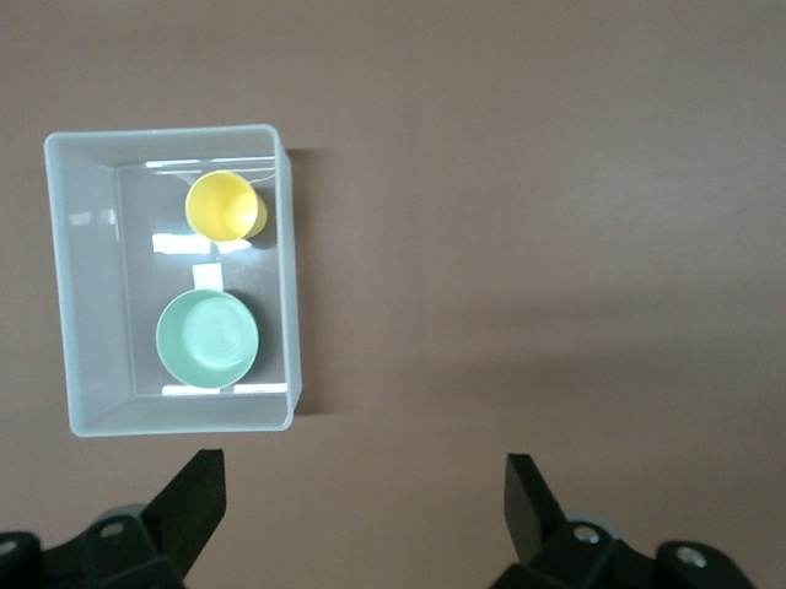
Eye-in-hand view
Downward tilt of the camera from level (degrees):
86 deg
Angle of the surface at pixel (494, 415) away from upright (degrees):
90 deg
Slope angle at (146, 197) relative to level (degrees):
0 deg
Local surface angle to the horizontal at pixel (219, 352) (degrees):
1 deg
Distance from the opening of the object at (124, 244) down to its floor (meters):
0.099 metres
